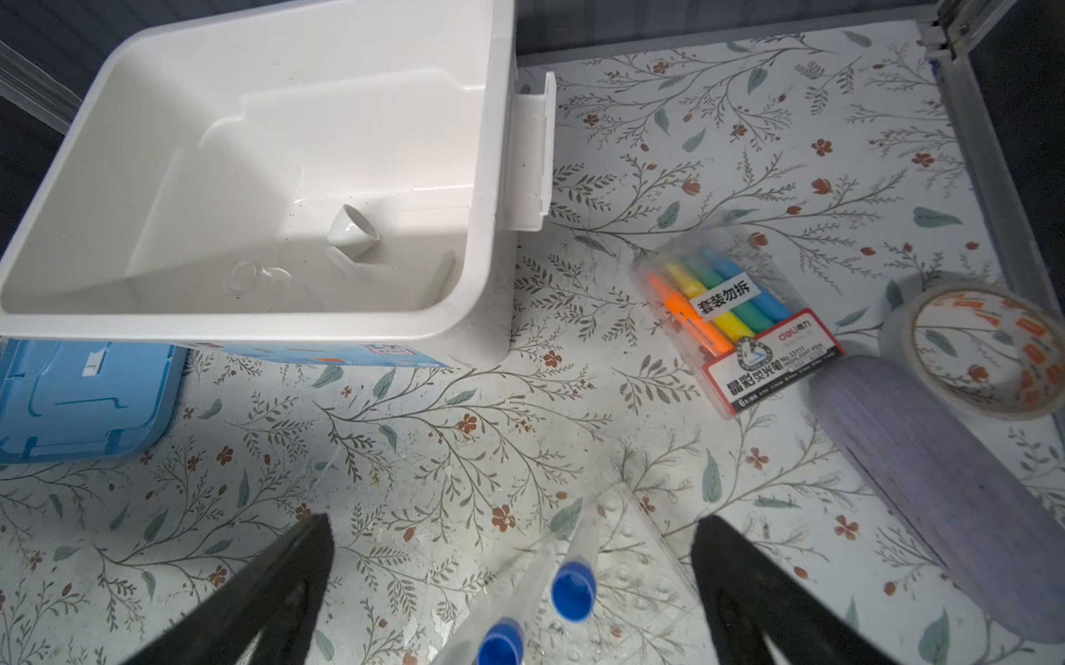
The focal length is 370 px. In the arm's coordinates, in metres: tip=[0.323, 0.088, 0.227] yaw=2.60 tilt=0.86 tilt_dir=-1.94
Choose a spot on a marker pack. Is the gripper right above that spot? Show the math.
Marker pack: at (738, 322)
Where the gripper would land: (560, 499)
Gap right in the picture ~ 0.146 m
Gap up in the picture ~ 0.120 m
Picture right, in the arm's axes = (cos(yaw), sin(yaw)) = (cos(2.60), sin(2.60)) = (-0.857, 0.516)
Picture up, in the arm's axes = (-sin(yaw), cos(yaw)) = (-0.516, -0.857)
Move = gap right * picture right + gap up * picture up = 0.146 * (-0.857, 0.516) + 0.120 * (-0.516, -0.857) = (-0.187, -0.028) m
New position = tip + move = (0.323, 0.088) + (-0.187, -0.028) = (0.136, 0.060) m
Distance to move = sqrt((-0.187)**2 + (-0.028)**2) = 0.189 m
Lined up (within 0.02 m)? 0.189 >= 0.02, so no
